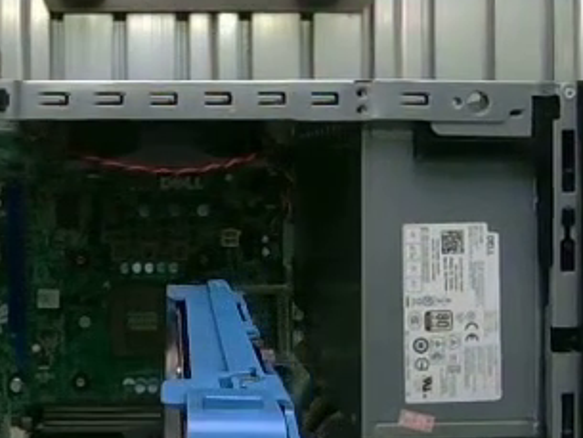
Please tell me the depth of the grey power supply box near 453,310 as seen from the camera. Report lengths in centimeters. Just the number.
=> 34.6
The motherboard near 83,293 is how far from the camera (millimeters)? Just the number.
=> 453
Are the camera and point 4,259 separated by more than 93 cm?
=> No
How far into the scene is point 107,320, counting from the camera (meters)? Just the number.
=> 0.456
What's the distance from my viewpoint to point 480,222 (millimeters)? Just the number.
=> 345
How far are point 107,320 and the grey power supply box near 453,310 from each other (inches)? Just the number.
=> 8.4
